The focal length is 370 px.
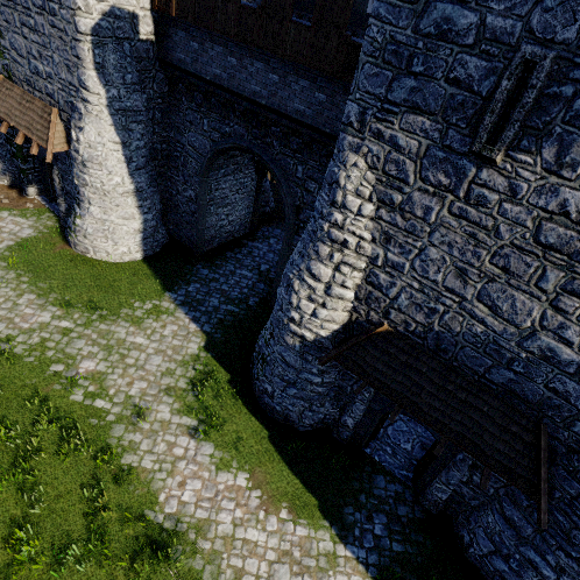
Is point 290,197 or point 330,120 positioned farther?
point 290,197

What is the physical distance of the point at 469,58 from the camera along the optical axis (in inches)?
246

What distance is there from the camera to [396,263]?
8.96m

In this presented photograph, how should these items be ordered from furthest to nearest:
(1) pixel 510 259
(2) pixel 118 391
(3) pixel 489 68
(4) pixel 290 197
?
(4) pixel 290 197, (2) pixel 118 391, (1) pixel 510 259, (3) pixel 489 68

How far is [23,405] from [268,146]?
38.0 ft

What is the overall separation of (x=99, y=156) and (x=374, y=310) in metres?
12.4

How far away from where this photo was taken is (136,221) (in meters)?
17.3

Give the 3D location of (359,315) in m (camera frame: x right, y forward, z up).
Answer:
(1.98, 10.38, -0.67)

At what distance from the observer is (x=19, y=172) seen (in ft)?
66.7

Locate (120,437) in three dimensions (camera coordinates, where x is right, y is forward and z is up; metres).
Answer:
(-5.03, 11.87, -4.38)

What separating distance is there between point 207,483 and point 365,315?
6673 mm

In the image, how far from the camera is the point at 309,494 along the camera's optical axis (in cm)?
1146

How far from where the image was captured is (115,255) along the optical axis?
57.9 ft

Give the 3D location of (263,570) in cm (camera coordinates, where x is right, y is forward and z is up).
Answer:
(-62, 995, -709)

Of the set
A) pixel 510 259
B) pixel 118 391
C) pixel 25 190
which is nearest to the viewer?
pixel 510 259

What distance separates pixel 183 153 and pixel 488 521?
17.5 m

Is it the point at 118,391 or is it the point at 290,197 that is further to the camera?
the point at 290,197

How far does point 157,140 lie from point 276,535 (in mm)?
15709

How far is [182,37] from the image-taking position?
532 inches

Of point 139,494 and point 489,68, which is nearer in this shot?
point 489,68

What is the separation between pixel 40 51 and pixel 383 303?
15862mm

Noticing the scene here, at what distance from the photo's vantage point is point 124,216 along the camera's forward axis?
16767mm

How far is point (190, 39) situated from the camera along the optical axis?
43.7 ft
